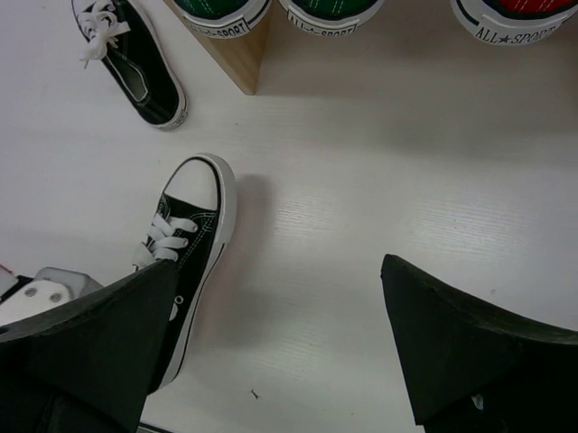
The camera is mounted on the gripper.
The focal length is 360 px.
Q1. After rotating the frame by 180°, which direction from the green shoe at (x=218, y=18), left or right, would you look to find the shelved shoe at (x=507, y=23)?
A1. left

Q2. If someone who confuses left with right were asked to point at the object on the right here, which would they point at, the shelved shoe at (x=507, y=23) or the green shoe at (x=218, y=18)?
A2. the green shoe

